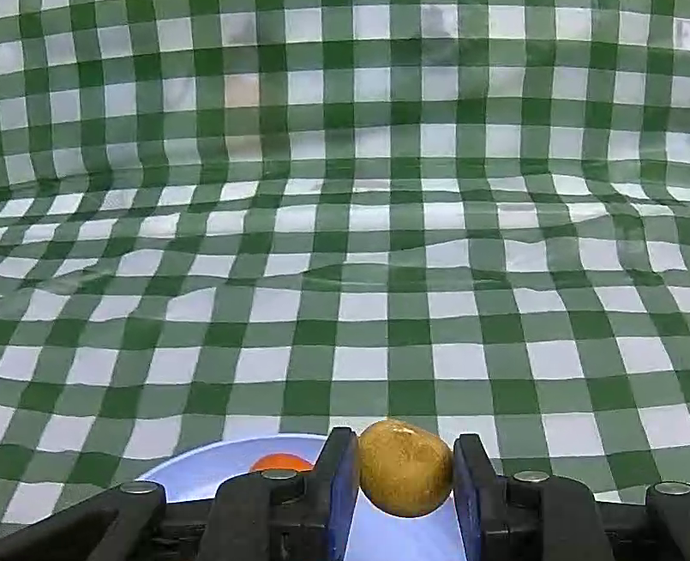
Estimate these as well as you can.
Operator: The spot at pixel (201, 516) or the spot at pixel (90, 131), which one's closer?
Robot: spot at pixel (201, 516)
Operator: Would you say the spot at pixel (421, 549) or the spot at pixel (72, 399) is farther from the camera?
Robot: spot at pixel (72, 399)
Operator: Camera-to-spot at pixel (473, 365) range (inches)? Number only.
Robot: 15.3
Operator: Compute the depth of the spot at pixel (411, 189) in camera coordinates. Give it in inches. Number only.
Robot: 22.4
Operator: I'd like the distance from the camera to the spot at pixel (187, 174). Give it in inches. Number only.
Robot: 24.0
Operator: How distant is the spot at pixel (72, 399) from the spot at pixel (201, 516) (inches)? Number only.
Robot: 13.4
